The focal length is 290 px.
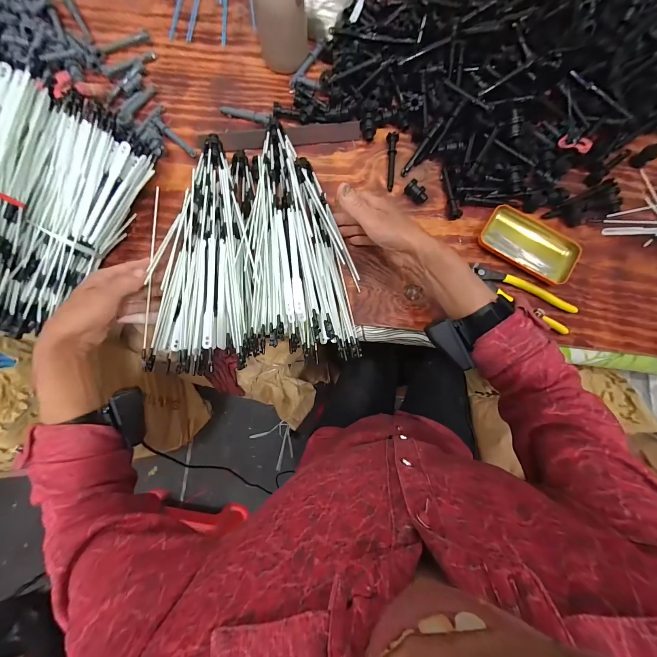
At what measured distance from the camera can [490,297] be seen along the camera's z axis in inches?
12.97

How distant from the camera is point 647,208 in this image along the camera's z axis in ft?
1.48

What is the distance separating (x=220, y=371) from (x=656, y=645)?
91.0 cm

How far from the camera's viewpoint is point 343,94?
48.3cm

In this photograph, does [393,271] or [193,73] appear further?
[193,73]

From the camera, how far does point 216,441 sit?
1.16m

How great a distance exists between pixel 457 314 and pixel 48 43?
0.83 metres

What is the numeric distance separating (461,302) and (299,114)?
1.343 ft

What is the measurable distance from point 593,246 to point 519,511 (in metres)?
0.48

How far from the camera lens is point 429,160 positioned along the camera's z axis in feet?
1.59

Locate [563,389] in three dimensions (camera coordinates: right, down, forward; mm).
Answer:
(243, 63, 295)

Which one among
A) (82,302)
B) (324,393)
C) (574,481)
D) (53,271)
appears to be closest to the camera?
(574,481)

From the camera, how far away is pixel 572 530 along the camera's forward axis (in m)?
0.20

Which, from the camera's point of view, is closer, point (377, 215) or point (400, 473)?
point (400, 473)

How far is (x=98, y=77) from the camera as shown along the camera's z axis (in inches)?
19.80

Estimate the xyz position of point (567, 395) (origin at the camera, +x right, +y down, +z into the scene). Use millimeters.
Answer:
(241, 67, 287)

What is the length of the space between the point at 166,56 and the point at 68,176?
1.094ft

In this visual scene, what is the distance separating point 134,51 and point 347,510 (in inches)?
31.35

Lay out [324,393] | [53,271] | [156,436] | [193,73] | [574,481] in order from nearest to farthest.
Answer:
[574,481] → [53,271] → [193,73] → [156,436] → [324,393]

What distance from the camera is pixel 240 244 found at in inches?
16.53

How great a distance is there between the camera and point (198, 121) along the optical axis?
51.0 cm

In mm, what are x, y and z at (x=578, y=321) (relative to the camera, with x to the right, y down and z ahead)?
(391, -11, 446)

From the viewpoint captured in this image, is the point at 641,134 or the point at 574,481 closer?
the point at 574,481
